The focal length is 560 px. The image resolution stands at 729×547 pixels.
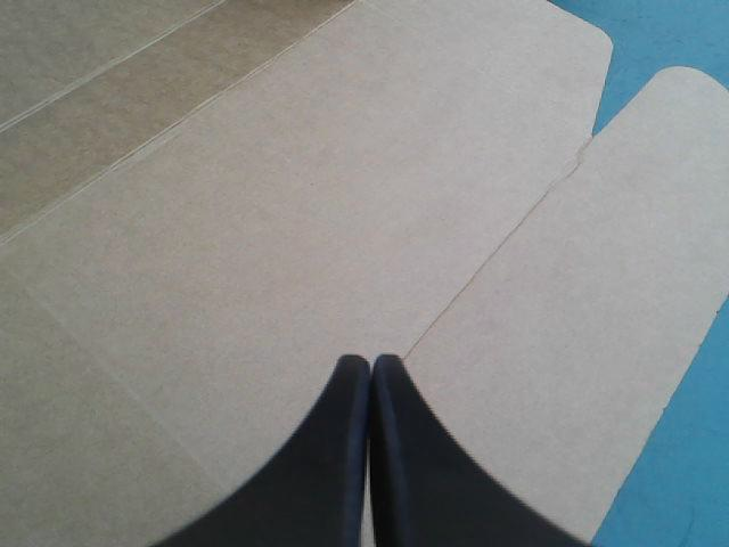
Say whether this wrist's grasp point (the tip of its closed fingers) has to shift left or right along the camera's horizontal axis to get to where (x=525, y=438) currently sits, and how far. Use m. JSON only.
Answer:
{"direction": "right", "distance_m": 0.067}

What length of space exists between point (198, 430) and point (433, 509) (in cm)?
19.4

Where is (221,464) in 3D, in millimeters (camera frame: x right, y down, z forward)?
(-58, 89, 231)

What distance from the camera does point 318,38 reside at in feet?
1.283

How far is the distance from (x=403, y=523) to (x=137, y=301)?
23.9cm

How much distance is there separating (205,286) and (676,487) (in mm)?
223

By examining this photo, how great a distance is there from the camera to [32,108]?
1.144 ft

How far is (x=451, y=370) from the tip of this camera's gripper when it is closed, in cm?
14.0

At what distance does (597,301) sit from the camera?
0.275 meters

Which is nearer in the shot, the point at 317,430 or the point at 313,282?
the point at 317,430

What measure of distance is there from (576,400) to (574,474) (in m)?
0.032

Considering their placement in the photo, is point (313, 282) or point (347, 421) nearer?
point (347, 421)

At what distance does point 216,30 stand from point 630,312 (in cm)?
31.8

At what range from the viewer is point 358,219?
30.3cm

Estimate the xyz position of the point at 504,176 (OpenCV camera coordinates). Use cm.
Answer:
(8.0, -4.1, 32.1)

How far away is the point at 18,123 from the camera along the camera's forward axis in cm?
34.2

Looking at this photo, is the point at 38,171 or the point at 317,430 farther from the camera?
the point at 38,171

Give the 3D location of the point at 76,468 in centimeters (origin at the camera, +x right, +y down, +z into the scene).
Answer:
(-11.6, 9.0, 23.0)

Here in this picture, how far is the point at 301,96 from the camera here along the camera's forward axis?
0.357 metres

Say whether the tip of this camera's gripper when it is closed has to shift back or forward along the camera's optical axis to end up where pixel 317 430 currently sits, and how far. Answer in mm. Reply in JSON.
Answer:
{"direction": "back", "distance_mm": 35}

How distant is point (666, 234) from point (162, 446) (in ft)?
0.873

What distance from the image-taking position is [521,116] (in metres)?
0.349

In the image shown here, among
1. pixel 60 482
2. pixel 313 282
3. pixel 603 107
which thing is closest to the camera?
pixel 60 482

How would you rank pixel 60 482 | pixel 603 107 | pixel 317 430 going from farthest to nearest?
1. pixel 603 107
2. pixel 60 482
3. pixel 317 430

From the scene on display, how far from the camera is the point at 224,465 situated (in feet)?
0.758

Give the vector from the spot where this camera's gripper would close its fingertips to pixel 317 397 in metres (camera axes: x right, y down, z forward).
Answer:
(-0.021, 0.033, 0.124)

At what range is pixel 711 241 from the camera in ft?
0.968
